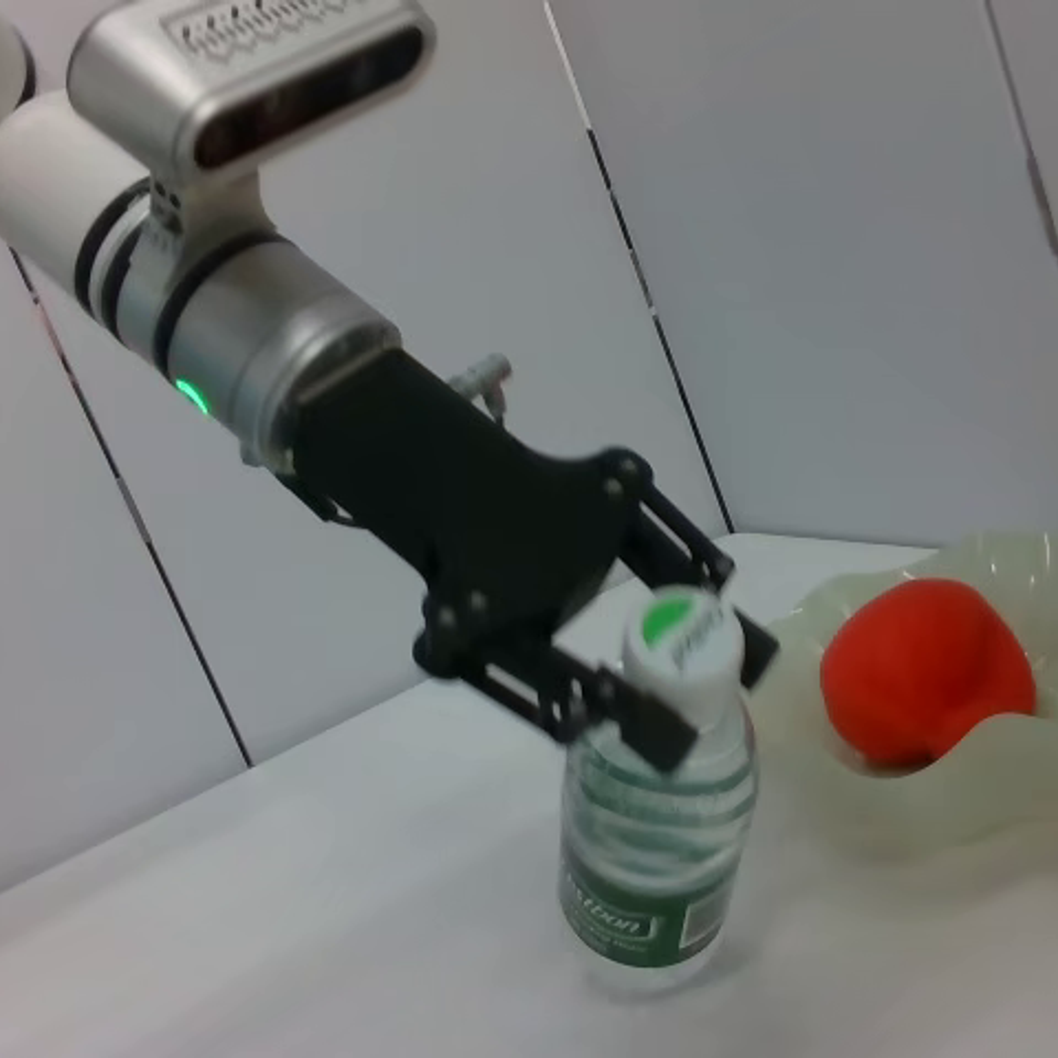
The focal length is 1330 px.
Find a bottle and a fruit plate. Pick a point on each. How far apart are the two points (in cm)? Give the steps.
Bottle: pixel (653, 843), depth ≈ 40.5 cm
Fruit plate: pixel (1019, 770), depth ≈ 44.5 cm
Difference across the image ≈ 12.5 cm
Depth difference = 44.5 - 40.5 = 4.0 cm
Distance = √(difference across the image² + depth difference²) = √(12.5² + 4.0²) = 13.1 cm
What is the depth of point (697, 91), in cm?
81.9
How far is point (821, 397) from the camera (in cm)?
84.3
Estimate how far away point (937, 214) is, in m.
0.685
